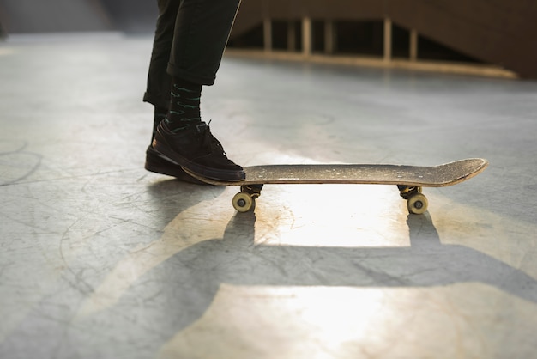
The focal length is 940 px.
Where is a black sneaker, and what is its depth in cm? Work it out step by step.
Location: (196, 152)
Endpoints: (156, 131), (244, 176)
Span in the image = √((244 − 156)² + (176 − 131)²) = 99 px
Actual span ≈ 26.0 cm
Distance = focal length × actual span / span in the image = 940 × 26.0 / 99 = 246.9 cm
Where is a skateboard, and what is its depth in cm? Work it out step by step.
Location: (352, 176)
Endpoints: (185, 171), (486, 166)
Span in the image = √((486 − 185)² + (171 − 166)²) = 301 px
Actual span ≈ 79.0 cm
Distance = focal length × actual span / span in the image = 940 × 79.0 / 301 = 246.7 cm
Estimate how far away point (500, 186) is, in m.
2.642
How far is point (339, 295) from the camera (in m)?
1.964
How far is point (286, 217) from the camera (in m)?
2.408
